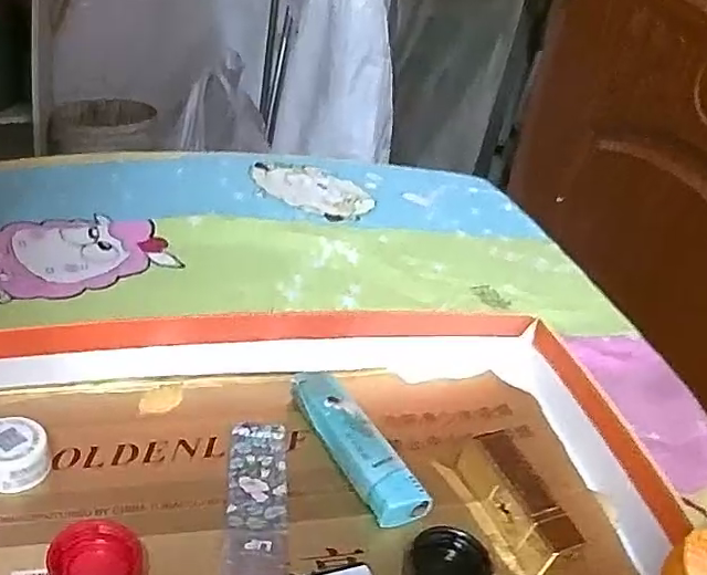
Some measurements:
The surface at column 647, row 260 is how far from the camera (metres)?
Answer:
Approx. 0.804 metres
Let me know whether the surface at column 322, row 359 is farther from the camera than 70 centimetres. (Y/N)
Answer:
N
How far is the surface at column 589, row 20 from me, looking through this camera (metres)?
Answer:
Approx. 0.919 metres
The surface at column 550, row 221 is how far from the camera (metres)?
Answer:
Approx. 1.037 metres
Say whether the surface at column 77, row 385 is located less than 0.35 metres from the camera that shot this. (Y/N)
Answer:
Y
